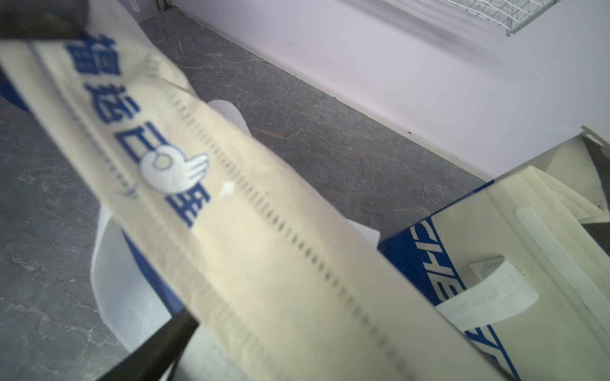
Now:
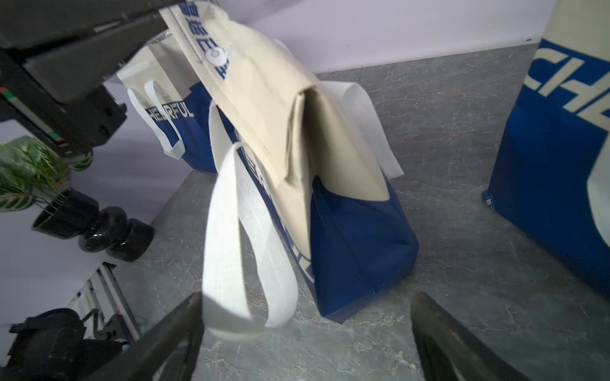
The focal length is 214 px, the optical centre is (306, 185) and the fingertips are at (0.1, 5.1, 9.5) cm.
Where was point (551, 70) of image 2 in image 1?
[426, 239]
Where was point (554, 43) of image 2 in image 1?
[435, 229]
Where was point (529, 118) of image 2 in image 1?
[404, 250]
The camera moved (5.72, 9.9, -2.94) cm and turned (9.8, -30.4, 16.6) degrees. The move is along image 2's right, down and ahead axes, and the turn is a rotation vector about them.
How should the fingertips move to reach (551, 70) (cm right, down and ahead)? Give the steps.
Match in image 1: (426, 239)
Lens distortion: small
Corrected for the turn = (426, 239) rotated by (-9.8, 30.4, -16.6) degrees = (729, 245)
Shift in x = 729 - 551 = 178 px
Pixels from centre = 729 - 306 = 423 px
Depth = (focal length * move right - pixels from centre * move ahead) / shift = (214 * 5.72 - 423 * (-2.94)) / 178 = (1224.08 - (-1243.62)) / 178 = 2467.7 / 178 = 13.9 cm
Right of the camera ~ 16.0 cm
Down from the camera ~ -7.0 cm
From the fingertips = (right, down, depth) - fingertips = (16.0, -7.0, 13.9) - (0.1, 5.1, 9.5) = (15.9, -12.1, 4.4) cm
Between the fingers? no
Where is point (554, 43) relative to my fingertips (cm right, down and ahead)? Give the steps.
Match in image 1: (435, 229)
Lens distortion: small
Corrected for the turn = (435, 229) rotated by (-9.8, 30.4, -16.6) degrees = (746, 222)
Shift in x = 746 - 554 = 192 px
Pixels from centre = 746 - 306 = 440 px
Depth = (focal length * move right - pixels from centre * move ahead) / shift = (214 * 5.72 - 440 * (-2.94)) / 192 = (1224.08 - (-1293.6)) / 192 = 2517.68 / 192 = 13.1 cm
Right of the camera ~ 15.3 cm
Down from the camera ~ -8.2 cm
From the fingertips = (right, down, depth) - fingertips = (15.3, -8.2, 13.1) - (0.1, 5.1, 9.5) = (15.2, -13.3, 3.6) cm
Between the fingers? no
